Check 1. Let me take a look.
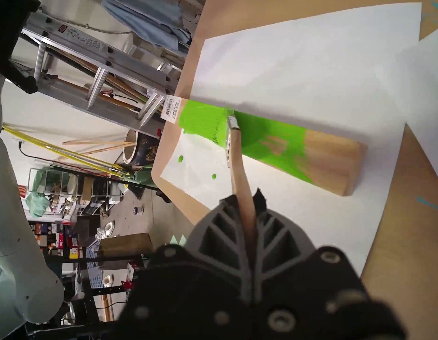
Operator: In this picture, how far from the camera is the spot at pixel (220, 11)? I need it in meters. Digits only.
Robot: 0.30
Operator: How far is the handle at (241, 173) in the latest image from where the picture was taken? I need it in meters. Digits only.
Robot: 0.14
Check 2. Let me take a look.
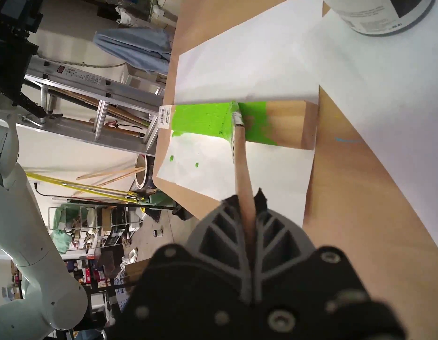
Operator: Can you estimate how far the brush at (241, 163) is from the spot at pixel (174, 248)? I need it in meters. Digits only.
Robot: 0.07
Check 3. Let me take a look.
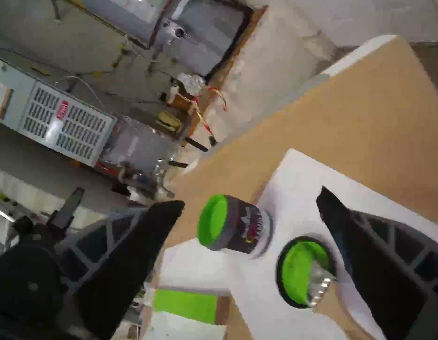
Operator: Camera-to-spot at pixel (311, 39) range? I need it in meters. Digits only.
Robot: 1.41
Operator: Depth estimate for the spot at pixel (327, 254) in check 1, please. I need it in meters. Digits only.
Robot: 0.08
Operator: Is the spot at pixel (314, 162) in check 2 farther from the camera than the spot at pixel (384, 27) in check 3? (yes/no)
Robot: No
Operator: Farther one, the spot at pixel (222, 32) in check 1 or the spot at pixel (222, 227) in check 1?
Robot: spot at pixel (222, 32) in check 1
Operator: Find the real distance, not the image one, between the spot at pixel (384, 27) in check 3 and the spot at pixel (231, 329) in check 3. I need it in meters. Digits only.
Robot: 1.44
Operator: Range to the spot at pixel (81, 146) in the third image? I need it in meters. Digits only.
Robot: 1.41
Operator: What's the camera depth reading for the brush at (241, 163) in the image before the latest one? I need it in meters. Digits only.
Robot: 0.14
